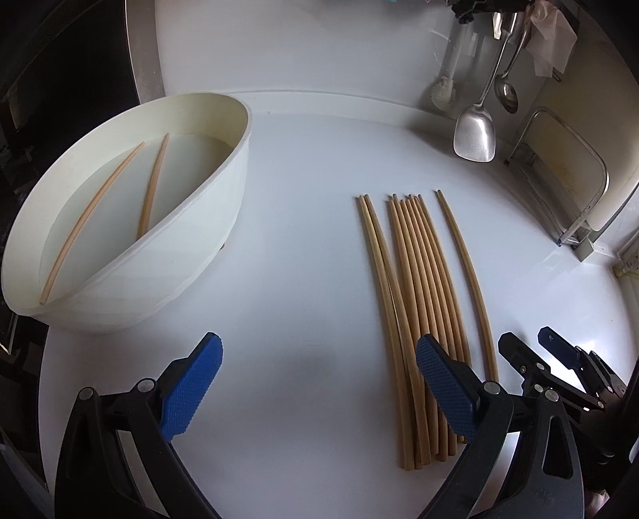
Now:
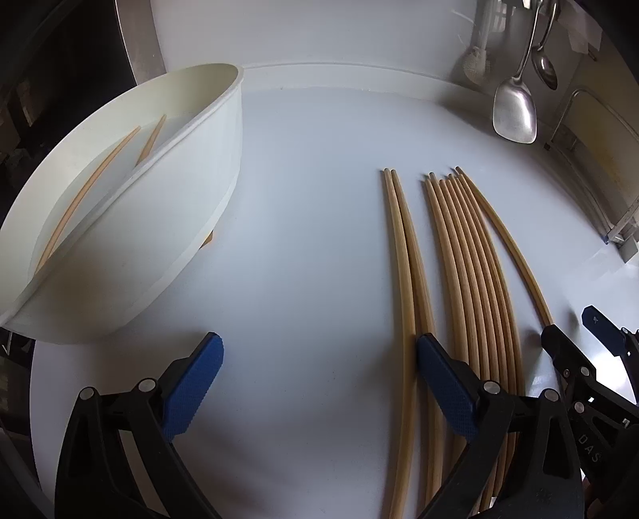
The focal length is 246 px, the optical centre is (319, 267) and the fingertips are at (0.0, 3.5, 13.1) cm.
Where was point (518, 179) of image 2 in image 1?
[473, 197]
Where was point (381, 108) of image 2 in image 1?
[356, 135]
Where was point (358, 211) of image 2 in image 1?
[339, 229]
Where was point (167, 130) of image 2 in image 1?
[174, 150]
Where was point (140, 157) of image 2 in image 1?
[152, 173]
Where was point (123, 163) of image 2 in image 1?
[134, 177]
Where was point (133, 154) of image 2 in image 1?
[143, 169]
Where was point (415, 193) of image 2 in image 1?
[382, 213]
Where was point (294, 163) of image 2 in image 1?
[286, 187]
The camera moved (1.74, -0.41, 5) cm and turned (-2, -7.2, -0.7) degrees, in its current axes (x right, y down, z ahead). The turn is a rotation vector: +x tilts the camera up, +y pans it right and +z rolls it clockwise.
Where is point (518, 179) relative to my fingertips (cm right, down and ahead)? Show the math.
Match in image 1: (473, 197)
Lens distortion: too large to triangulate
Estimated depth ≈ 19.2 cm
Right of the camera ≈ 22.1 cm
Down from the camera ≈ -9.7 cm
From the fingertips = (right, down, depth) − fingertips = (22.1, -9.7, 19.2) − (0.0, 3.5, 13.1) = (22.1, -13.2, 6.1) cm
Is that point where the fingertips would close? no
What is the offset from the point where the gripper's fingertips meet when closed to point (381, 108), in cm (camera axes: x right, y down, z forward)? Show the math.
Match in image 1: (356, 135)
Lens distortion: too large to triangulate
Estimated depth ≈ 24.8 cm
Right of the camera ≈ 7.5 cm
Down from the camera ≈ -19.5 cm
From the fingertips = (right, down, depth) − fingertips = (7.5, -19.5, 24.8) − (0.0, 3.5, 13.1) = (7.5, -23.0, 11.7) cm
Is that point where the fingertips would close? no
